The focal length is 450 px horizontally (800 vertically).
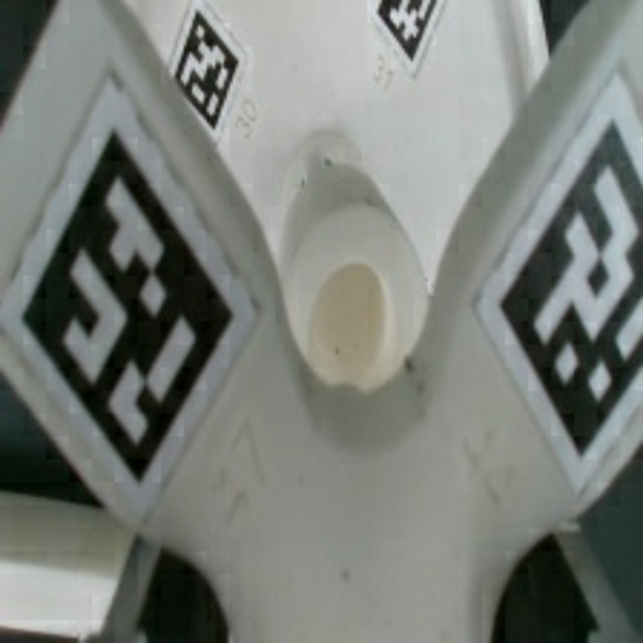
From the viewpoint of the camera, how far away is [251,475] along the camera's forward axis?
6.8cm

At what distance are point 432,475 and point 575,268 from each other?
0.026 m

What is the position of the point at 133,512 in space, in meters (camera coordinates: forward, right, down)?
(0.068, -0.029, 0.016)

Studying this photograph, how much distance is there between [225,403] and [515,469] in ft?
0.145

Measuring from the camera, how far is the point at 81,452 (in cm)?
6.5

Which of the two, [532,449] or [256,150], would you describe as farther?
[256,150]

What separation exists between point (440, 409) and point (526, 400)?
13 mm

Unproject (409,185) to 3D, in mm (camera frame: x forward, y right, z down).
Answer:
(209, 38, -34)

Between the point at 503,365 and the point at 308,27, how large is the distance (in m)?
0.151

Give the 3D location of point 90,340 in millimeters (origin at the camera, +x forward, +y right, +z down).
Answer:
(61, -32, 2)

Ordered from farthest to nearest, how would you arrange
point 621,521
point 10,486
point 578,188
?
point 621,521 > point 10,486 > point 578,188

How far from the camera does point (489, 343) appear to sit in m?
0.064

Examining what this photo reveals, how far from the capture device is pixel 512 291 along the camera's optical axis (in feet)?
0.206

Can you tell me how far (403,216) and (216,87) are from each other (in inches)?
3.53

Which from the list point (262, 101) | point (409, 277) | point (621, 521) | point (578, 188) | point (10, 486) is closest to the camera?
point (578, 188)

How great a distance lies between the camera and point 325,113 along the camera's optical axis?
0.657 feet

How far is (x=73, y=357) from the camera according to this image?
61 mm

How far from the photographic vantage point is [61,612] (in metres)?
0.204

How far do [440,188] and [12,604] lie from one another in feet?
0.722

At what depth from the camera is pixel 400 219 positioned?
0.696 ft

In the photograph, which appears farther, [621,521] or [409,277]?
[621,521]

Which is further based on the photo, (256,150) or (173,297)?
(256,150)

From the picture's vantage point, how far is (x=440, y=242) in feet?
0.707
